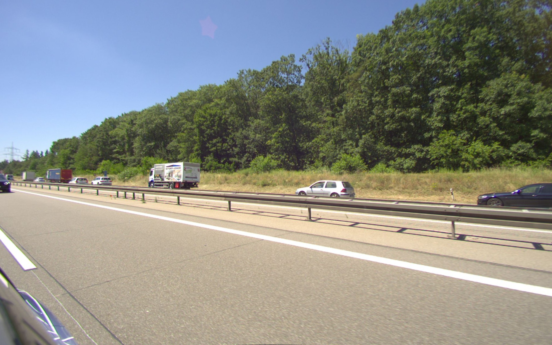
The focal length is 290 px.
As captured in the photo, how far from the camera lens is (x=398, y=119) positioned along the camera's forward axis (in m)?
42.2

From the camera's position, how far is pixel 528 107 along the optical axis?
30711 mm

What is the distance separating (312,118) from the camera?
56098 mm

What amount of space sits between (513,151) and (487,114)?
4.55 m

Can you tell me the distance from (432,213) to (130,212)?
34.9 feet

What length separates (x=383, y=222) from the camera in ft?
29.0

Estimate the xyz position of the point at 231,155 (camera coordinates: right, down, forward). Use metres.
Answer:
(-8.86, -3.49, 62.49)

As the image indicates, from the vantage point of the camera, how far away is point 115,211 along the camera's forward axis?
12.0m

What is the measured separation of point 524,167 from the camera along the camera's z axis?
27.5m

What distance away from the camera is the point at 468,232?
712 centimetres

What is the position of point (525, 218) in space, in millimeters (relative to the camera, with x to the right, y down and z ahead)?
(4871, 877, 5495)

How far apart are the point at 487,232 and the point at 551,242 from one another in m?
1.40

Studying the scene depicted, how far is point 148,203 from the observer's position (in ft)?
50.8

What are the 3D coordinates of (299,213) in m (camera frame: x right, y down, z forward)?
(1.07, 1.57, 10.95)

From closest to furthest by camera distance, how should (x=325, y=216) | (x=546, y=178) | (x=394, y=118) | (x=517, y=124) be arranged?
1. (x=325, y=216)
2. (x=546, y=178)
3. (x=517, y=124)
4. (x=394, y=118)

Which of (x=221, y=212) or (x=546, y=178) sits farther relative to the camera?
(x=546, y=178)

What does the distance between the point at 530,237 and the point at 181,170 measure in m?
34.2

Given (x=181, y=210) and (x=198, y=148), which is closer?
(x=181, y=210)

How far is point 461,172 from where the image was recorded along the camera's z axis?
26.7m

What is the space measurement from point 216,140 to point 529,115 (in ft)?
177

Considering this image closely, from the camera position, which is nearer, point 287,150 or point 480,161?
point 480,161

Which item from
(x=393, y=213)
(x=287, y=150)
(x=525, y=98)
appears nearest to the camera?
(x=393, y=213)

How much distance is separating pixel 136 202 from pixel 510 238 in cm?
1674
